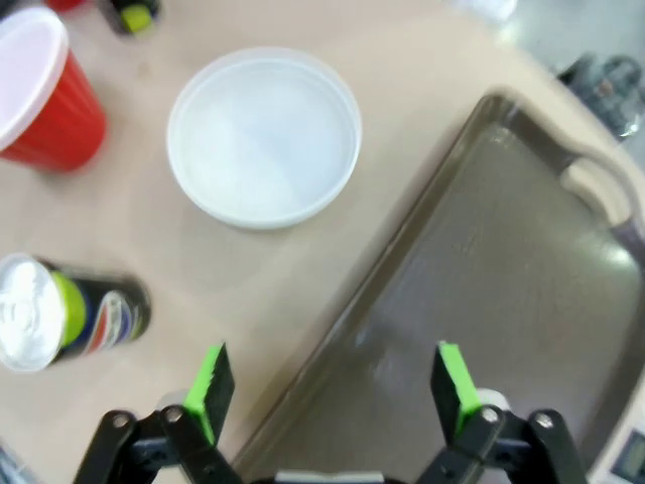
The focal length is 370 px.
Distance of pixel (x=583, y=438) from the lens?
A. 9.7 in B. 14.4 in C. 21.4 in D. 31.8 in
A
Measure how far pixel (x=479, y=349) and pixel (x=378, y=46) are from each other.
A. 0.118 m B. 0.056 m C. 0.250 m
C
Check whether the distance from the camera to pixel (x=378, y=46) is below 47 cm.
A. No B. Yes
B
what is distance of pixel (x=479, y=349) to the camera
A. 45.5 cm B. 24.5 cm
B
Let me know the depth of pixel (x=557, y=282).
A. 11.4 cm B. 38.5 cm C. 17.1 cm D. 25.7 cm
D
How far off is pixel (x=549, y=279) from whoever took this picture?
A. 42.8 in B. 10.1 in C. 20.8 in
B
